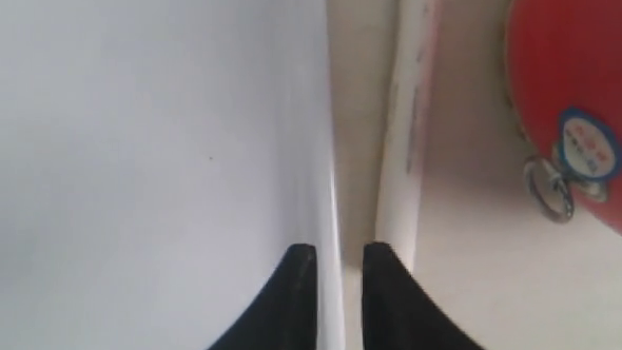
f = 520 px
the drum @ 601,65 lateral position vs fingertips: Right by 5.8 cm
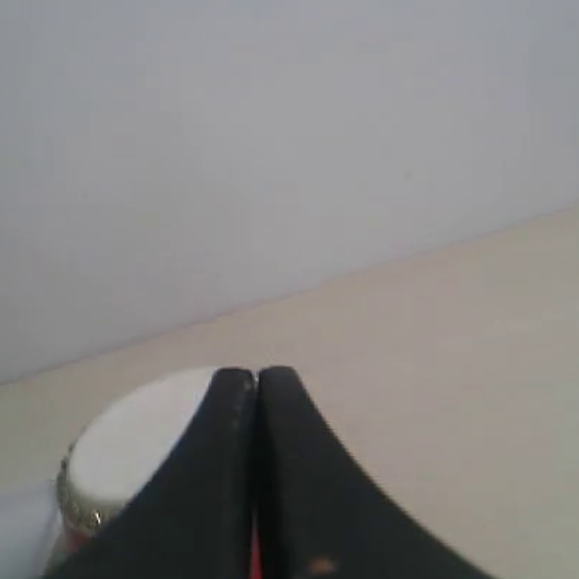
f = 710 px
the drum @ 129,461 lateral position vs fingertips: Left by 5.8 cm
